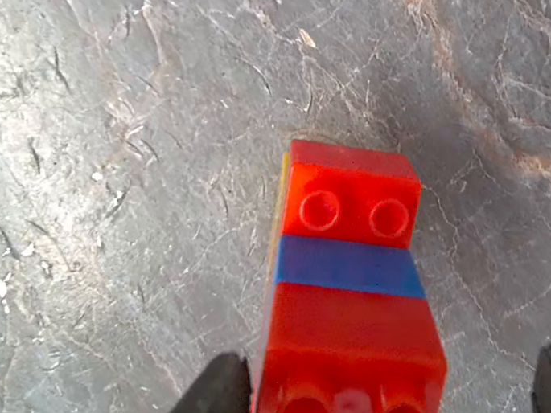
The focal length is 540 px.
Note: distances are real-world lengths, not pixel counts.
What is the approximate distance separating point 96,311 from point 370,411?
0.433 ft

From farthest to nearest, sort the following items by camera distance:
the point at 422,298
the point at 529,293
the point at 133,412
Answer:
the point at 133,412 > the point at 529,293 > the point at 422,298

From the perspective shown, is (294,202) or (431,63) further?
(431,63)

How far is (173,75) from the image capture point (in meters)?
0.175

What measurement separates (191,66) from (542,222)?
0.134 m

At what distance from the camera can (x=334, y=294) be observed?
10.9 cm

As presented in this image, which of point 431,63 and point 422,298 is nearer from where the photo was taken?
point 422,298

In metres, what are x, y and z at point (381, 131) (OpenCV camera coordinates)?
(0.036, -0.024, 0.179)

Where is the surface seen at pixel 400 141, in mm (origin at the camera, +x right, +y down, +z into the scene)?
(43, -20, 180)

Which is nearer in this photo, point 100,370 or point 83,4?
point 83,4

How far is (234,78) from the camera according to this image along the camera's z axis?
0.175 m

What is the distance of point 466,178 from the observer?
0.184 meters

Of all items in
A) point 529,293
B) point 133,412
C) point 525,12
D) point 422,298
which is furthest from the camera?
point 133,412

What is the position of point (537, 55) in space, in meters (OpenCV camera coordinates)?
(0.089, -0.047, 0.166)

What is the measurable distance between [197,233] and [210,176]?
0.064 ft

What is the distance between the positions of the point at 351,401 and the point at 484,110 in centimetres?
11.3

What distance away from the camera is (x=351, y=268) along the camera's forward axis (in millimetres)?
116

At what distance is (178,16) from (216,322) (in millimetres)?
100

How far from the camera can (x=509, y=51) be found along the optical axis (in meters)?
0.166

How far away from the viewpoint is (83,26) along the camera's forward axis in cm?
17.1

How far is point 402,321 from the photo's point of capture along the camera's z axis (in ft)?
0.338

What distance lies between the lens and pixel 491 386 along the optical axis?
8.54 inches

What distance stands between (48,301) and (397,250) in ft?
0.428
